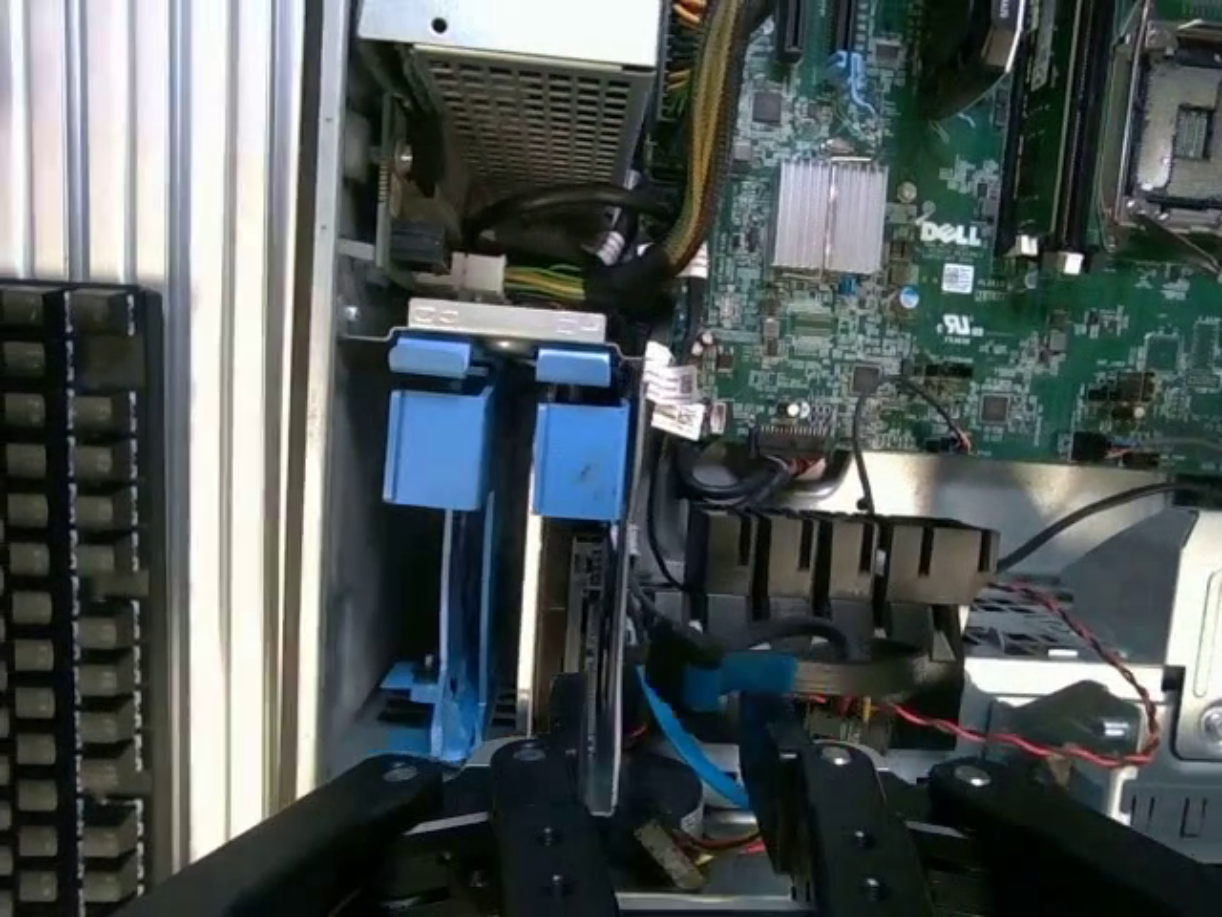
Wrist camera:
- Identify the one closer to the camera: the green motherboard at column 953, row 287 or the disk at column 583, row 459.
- The closer one is the disk.
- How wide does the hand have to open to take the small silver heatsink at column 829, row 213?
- About 43mm across.
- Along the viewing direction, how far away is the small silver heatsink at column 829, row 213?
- Around 301mm.
